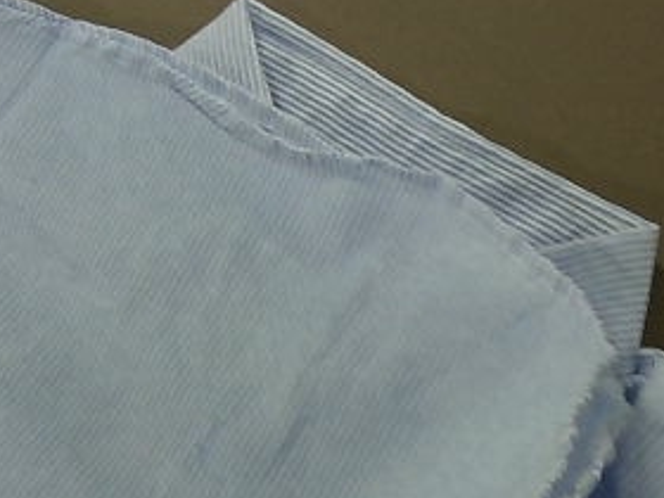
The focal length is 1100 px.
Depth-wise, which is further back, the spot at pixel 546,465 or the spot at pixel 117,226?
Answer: the spot at pixel 117,226
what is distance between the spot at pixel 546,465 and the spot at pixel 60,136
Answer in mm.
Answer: about 202 mm
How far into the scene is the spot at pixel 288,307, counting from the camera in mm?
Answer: about 338 mm
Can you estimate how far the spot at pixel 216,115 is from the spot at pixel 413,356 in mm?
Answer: about 105 mm
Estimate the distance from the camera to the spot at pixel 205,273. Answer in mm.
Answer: about 348 mm
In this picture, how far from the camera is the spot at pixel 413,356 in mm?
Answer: about 318 mm
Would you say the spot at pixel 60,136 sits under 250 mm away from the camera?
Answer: no
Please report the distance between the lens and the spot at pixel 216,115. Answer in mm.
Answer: about 360 mm
